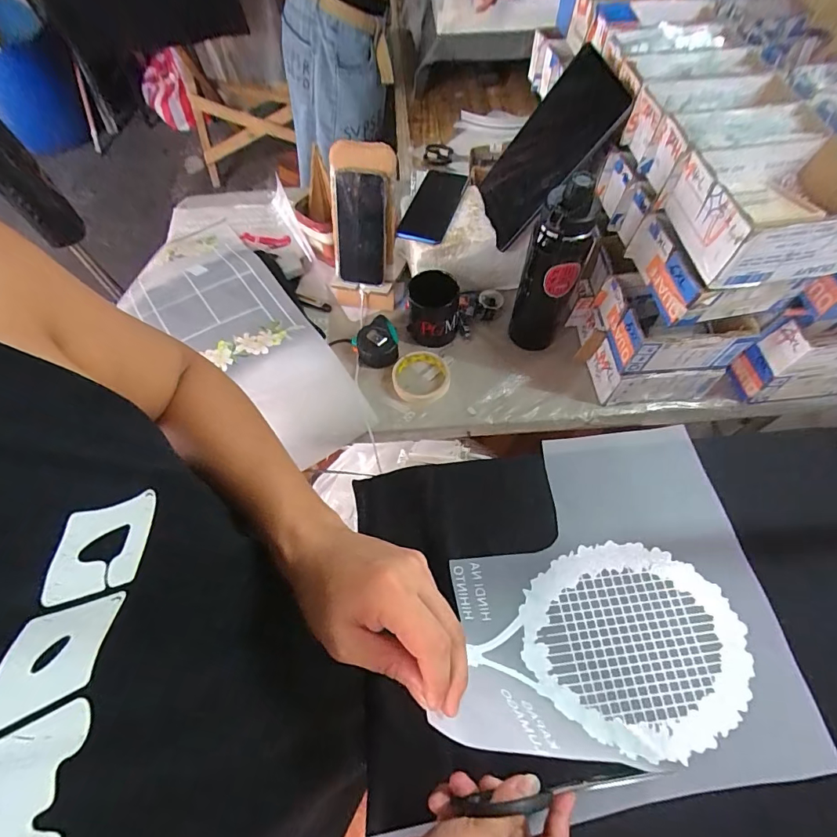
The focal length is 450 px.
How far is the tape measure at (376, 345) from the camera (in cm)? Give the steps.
Endpoints: (379, 314), (379, 369)
Real size ~ 9.2 cm
Size in the image = 369 - 314 = 55 px
Distance from the camera = focal length * real size / size in the image = 450 * 9.2 / 55 = 75.3 cm
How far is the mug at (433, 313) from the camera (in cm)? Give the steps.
Endpoints: (434, 269), (433, 348)
Real size ~ 12.9 cm
Size in the image = sqrt((434 - 433)**2 + (348 - 269)**2) = 79 px
Distance from the camera = focal length * real size / size in the image = 450 * 12.9 / 79 = 73.5 cm
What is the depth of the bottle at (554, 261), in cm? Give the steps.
Endpoints: (584, 171), (525, 350)
Real size ~ 27.9 cm
Size in the image = sqrt((584 - 525)**2 + (350 - 171)**2) = 188 px
Distance from the camera = focal length * real size / size in the image = 450 * 27.9 / 188 = 66.8 cm
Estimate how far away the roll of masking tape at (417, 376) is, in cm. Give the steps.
Endpoints: (391, 377), (450, 377)
Real size ~ 9.7 cm
Size in the image = 450 - 391 = 59 px
Distance from the camera = focal length * real size / size in the image = 450 * 9.7 / 59 = 74.0 cm
